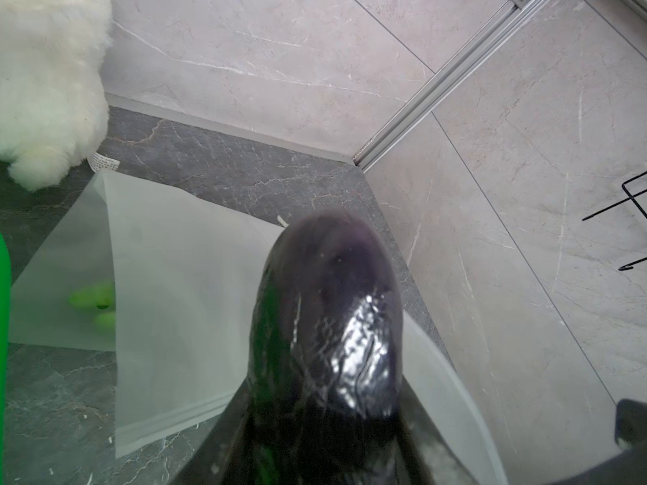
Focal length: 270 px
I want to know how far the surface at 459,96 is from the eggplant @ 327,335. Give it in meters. Approximately 0.622 meters.
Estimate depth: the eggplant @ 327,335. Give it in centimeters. Depth: 6.7 centimeters.
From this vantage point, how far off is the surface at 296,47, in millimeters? About 370 millimeters.
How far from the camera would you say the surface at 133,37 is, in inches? Around 11.4 inches.
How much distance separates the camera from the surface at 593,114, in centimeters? Looks like 40.9 centimeters.
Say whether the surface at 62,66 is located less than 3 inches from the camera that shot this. no
